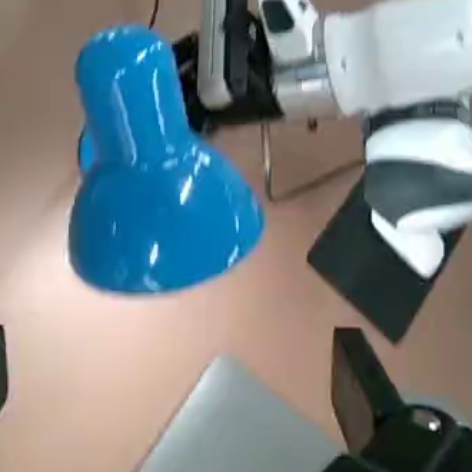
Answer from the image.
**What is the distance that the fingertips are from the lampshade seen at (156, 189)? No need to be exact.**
12 cm

